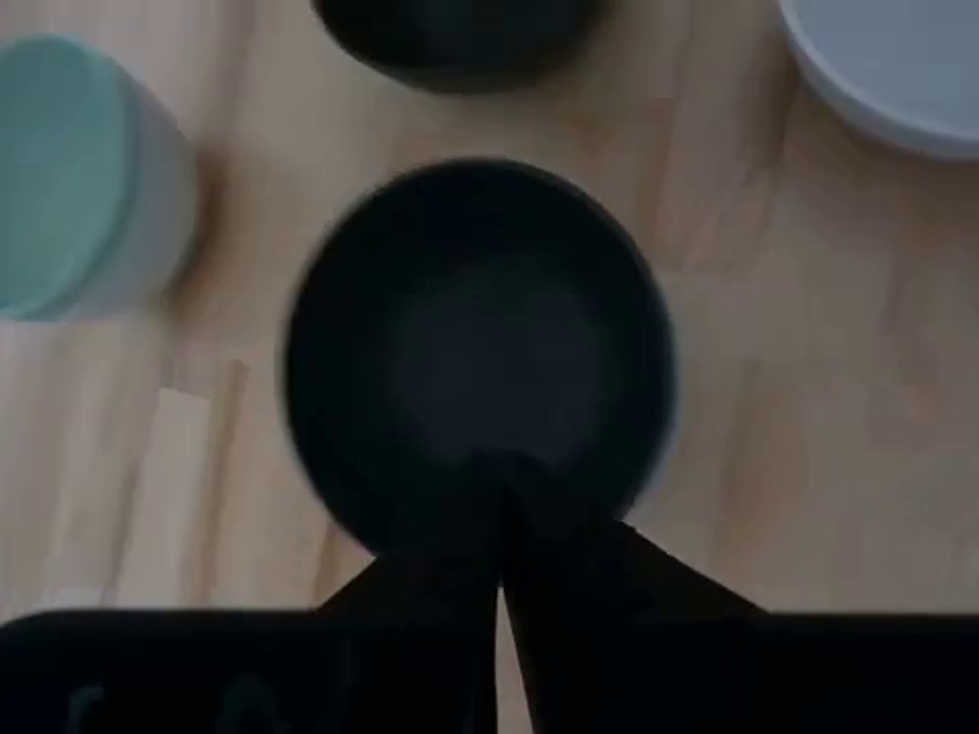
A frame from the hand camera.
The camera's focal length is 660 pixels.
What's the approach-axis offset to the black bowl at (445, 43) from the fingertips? 25.8 centimetres
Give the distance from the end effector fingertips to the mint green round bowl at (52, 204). 39.3 centimetres
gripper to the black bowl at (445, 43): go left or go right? left
